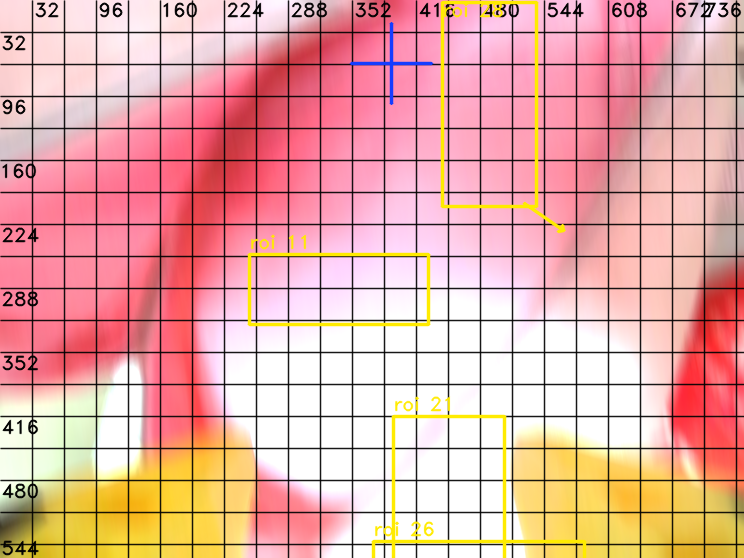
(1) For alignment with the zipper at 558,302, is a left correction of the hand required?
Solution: nope
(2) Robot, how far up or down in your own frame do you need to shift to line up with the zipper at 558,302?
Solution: 0.003 meters up
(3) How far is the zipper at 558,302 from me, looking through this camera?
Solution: 0.143 meters
